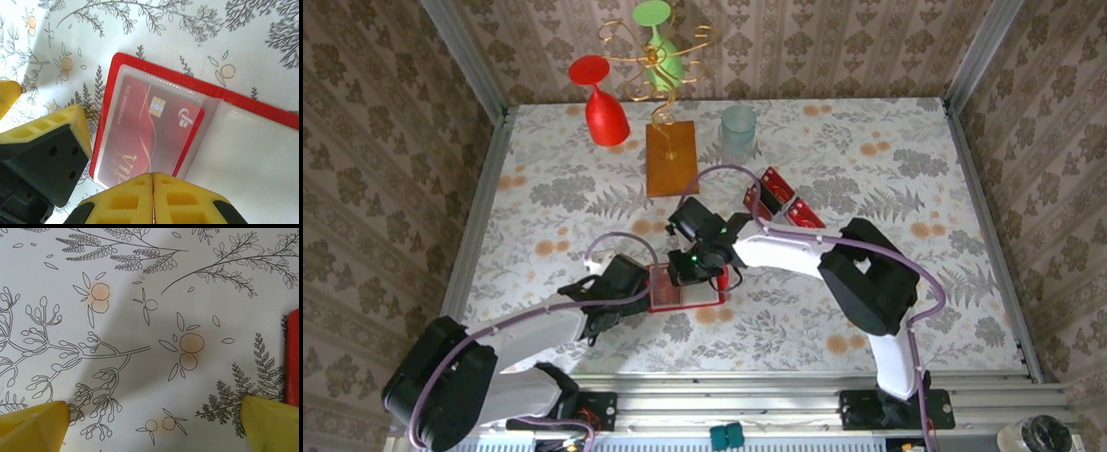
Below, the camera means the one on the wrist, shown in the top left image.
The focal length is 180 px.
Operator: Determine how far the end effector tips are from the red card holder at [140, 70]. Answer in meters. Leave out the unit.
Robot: 0.069
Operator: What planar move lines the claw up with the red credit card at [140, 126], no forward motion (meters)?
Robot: left by 0.008; up by 0.010
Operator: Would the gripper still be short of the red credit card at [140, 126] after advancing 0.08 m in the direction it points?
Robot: nope
